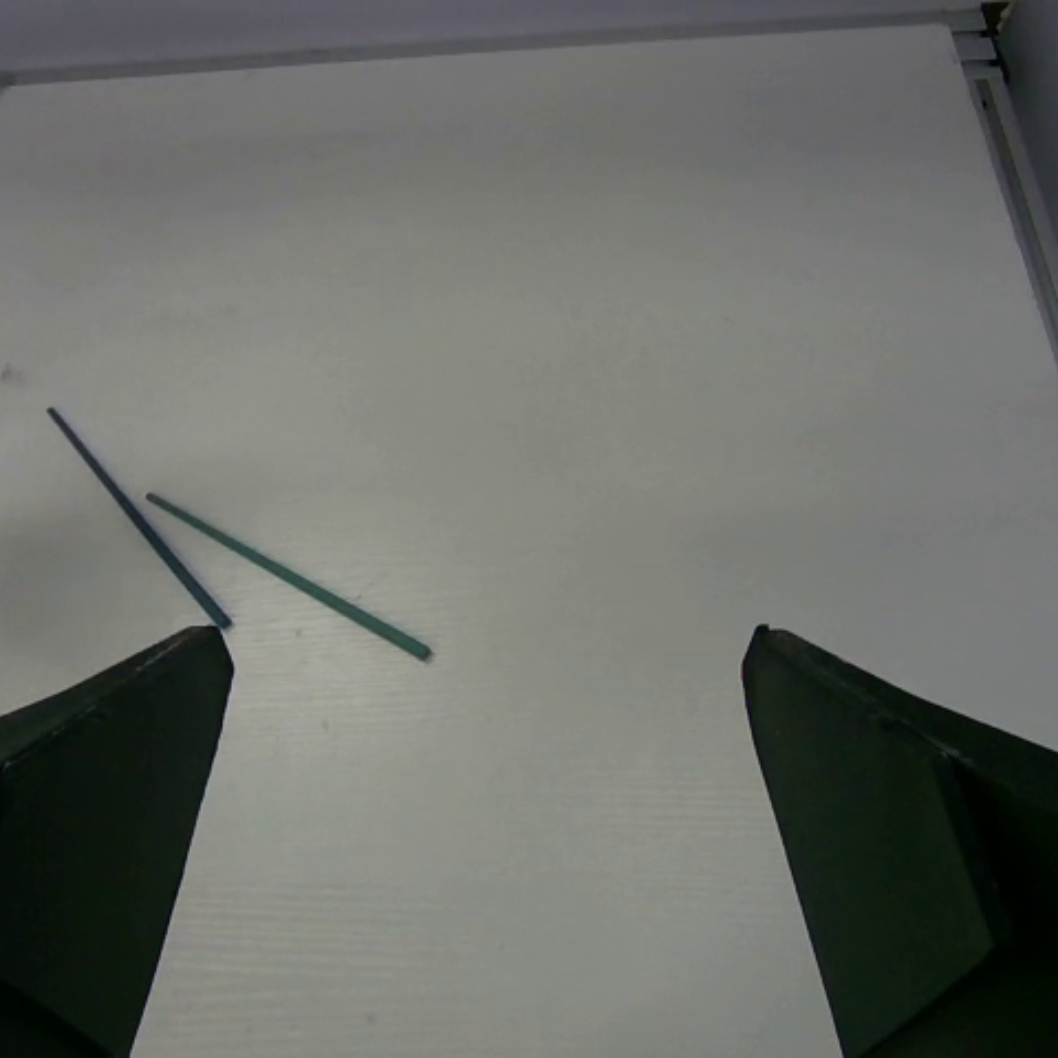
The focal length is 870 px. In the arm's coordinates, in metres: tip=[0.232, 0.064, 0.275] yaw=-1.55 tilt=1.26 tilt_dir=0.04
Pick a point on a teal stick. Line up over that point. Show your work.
Teal stick: at (234, 545)
Going straight down, the gripper lands at: (527, 807)
Offset right in the image ≈ -0.154 m
Offset up in the image ≈ 0.136 m
Image right, in the arm's axes = (cos(yaw), sin(yaw)) = (cos(-1.55), sin(-1.55)) = (0.021, -1.000)
Image up, in the arm's axes = (-sin(yaw), cos(yaw)) = (1.000, 0.021)
Move = offset right × image right + offset up × image up = -0.154 × (0.021, -1.000) + 0.136 × (1.000, 0.021) = (0.133, 0.157) m
New position = tip + move = (0.232, 0.064) + (0.133, 0.157) = (0.365, 0.221) m
Distance to move = √(0.133² + 0.157²) = 0.206 m
Lined up before the move (within 0.02 m)? 0.206 ≥ 0.02, so no
